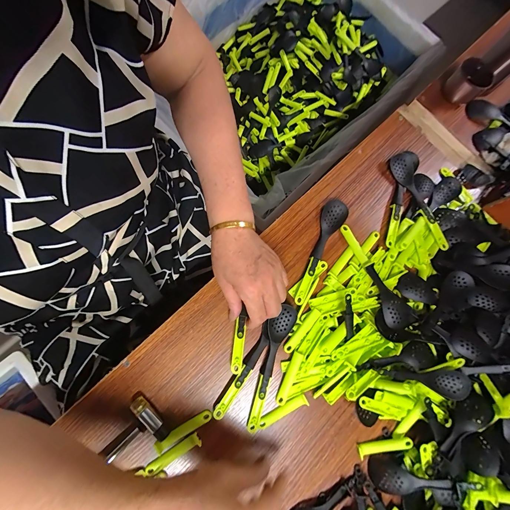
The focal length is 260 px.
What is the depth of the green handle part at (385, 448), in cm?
36.6
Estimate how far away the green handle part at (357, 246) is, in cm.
41.5
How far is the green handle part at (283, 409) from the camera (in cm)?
36.5
